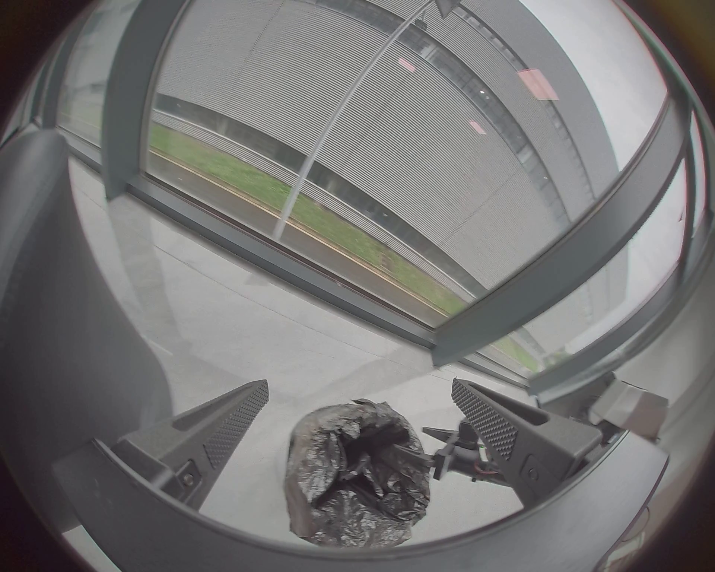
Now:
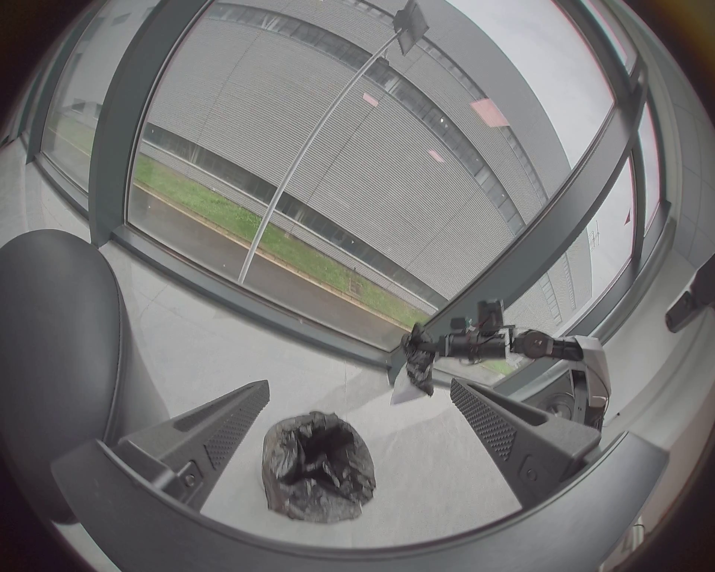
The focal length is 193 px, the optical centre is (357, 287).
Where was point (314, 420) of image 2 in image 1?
[364, 415]
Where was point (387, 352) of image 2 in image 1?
[432, 328]
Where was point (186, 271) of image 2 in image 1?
[209, 222]
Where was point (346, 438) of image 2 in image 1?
[399, 436]
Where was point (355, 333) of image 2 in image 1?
[399, 303]
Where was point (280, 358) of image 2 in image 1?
[314, 326]
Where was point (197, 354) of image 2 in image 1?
[214, 316]
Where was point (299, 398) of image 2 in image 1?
[334, 375]
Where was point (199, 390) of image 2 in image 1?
[213, 360]
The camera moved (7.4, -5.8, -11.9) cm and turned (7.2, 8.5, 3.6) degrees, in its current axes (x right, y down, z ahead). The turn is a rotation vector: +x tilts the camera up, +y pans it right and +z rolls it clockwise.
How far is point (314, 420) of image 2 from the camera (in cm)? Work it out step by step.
In image 1: (364, 415)
Lens distortion: too large to triangulate
Depth by eye ≈ 34.4 cm
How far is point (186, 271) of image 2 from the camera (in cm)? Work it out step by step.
In image 1: (209, 222)
Lens distortion: too large to triangulate
Depth by eye ≈ 56.9 cm
